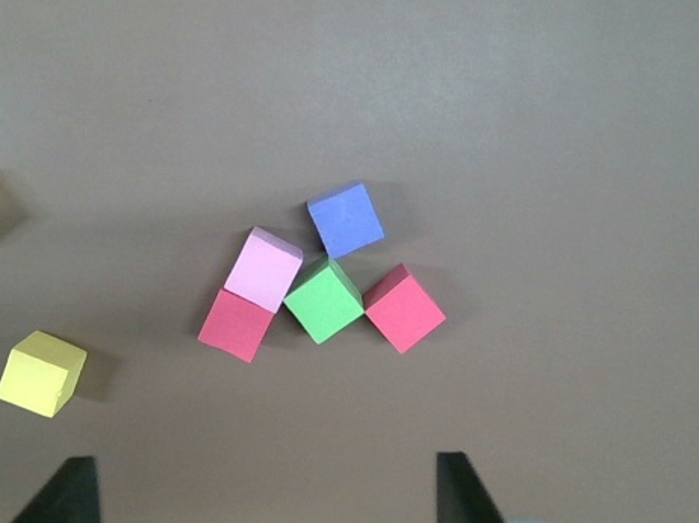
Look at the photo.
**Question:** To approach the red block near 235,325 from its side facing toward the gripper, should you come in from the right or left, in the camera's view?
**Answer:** Right

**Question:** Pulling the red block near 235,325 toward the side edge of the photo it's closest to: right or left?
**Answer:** Left

